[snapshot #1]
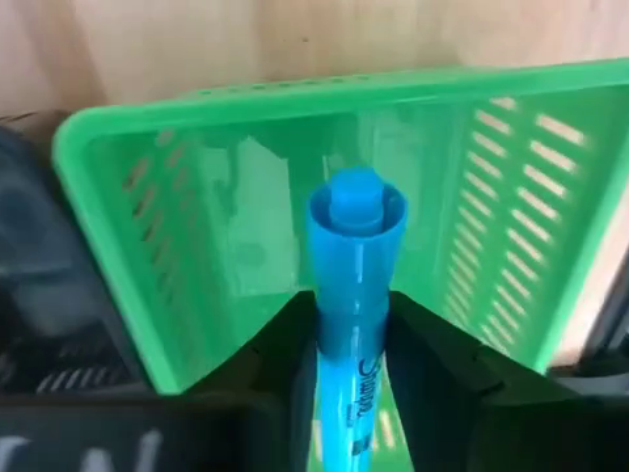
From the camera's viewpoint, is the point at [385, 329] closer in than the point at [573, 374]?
yes

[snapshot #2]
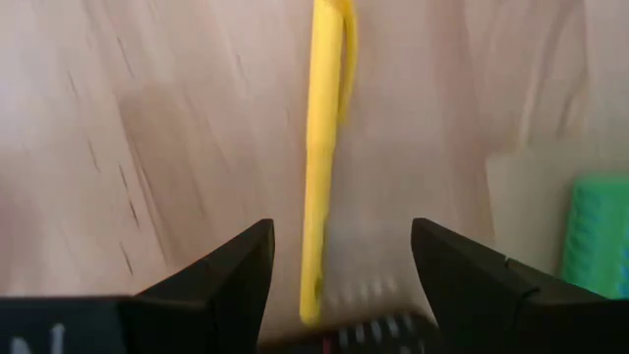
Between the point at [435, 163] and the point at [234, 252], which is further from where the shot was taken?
Of the point at [234, 252] and the point at [435, 163], the more remote from the camera is the point at [435, 163].

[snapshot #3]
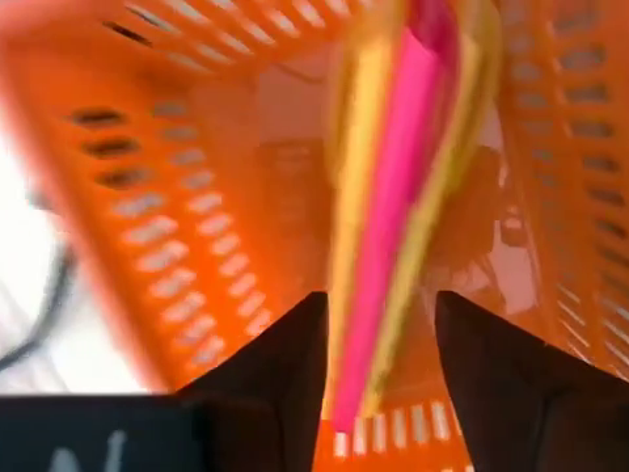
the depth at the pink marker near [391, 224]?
The distance between the lens and the pink marker near [391, 224] is 113 millimeters.

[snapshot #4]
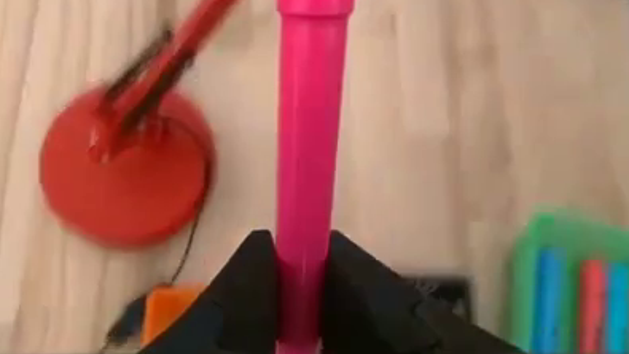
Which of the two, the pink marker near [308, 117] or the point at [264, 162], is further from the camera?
Looking at the pink marker near [308, 117] and the point at [264, 162], the one further back is the point at [264, 162].

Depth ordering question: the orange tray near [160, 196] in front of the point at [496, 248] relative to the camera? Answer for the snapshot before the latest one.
yes

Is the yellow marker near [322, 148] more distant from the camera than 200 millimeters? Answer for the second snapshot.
no

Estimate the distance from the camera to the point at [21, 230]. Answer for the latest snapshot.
The point at [21, 230] sits 404 millimeters from the camera.

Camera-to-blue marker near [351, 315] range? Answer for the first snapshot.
The range from the camera to the blue marker near [351, 315] is 83 millimeters.

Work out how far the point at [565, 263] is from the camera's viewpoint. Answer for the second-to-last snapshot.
The distance between the lens and the point at [565, 263] is 112 millimeters.

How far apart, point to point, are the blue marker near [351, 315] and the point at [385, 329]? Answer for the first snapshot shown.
The real-world distance between the blue marker near [351, 315] and the point at [385, 329] is approximately 17 millimeters.

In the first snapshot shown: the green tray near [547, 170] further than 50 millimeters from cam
yes

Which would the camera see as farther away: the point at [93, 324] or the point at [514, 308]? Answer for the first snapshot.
In terms of distance to the camera, between the point at [93, 324] and the point at [514, 308] the larger belongs to the point at [93, 324].

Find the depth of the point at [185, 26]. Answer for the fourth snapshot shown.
Measured from the camera, the point at [185, 26] is 313 millimeters away.

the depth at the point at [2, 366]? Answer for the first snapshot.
Seen from the camera, the point at [2, 366] lies at a depth of 174 millimeters.

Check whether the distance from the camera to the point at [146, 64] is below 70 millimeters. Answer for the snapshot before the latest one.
no

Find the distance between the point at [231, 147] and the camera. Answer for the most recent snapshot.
The distance between the lens and the point at [231, 147] is 449 millimeters.

